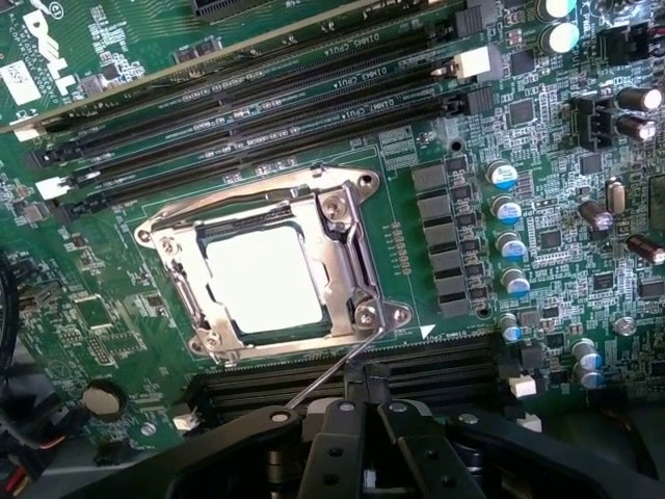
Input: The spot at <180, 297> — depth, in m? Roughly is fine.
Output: I'd say 0.18 meters.
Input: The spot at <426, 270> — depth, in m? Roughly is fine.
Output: I'd say 0.16 meters.
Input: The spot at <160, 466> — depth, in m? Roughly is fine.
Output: I'd say 0.08 meters.
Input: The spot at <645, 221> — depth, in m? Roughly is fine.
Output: I'd say 0.14 meters.
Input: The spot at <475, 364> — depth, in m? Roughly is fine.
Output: I'd say 0.17 meters.
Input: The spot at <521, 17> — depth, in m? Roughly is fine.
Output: I'd say 0.12 meters.
